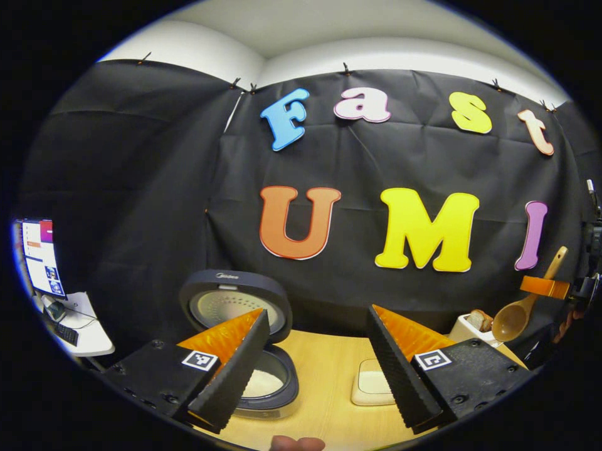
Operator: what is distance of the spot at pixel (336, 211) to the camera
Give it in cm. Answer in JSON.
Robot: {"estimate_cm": 66.0}
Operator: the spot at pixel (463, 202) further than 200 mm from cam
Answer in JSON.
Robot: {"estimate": true}
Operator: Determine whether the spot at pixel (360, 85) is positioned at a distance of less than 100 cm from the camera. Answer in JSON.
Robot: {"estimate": true}
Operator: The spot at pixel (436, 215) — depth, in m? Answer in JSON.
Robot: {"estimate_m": 0.485}
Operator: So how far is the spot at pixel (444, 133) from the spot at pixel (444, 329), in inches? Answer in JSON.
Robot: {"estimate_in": 31.4}
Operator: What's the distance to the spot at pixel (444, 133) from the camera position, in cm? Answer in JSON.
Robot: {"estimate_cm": 46.4}
